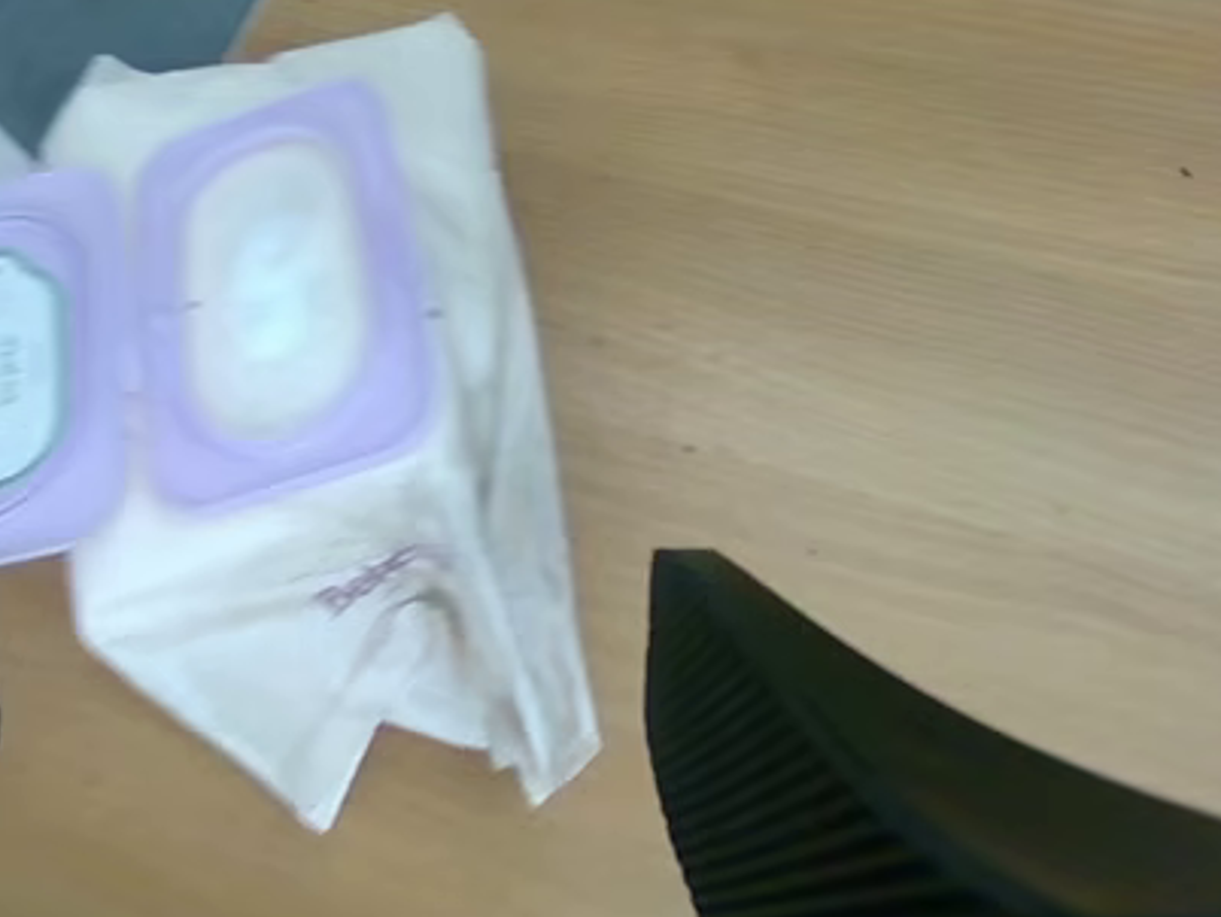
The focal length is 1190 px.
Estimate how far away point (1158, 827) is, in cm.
6.4
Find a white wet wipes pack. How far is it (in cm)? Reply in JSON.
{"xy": [332, 560], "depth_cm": 25.3}
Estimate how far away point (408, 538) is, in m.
0.258
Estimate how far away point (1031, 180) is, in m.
0.344
